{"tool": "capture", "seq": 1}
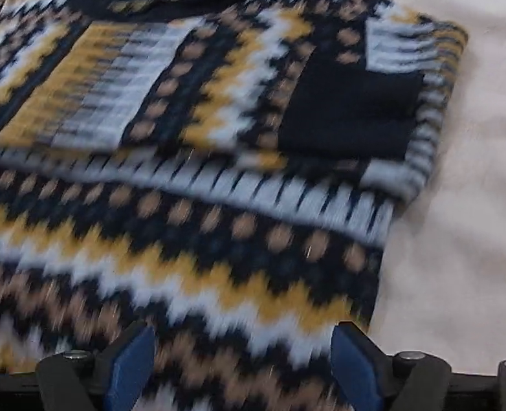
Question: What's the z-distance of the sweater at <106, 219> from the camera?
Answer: Approx. 9.0 inches.

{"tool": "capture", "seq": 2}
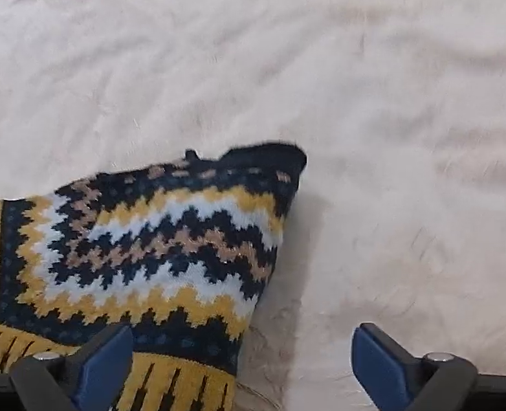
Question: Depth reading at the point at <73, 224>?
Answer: Approx. 10.6 inches.

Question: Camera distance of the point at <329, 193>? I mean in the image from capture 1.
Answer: Approx. 8.8 inches.

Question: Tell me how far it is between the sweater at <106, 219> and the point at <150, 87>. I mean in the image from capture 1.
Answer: Approx. 3.4 inches.

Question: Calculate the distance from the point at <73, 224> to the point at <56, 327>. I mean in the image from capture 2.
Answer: Approx. 2.7 inches.

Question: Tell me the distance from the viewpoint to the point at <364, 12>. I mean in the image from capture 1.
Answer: Approx. 11.6 inches.

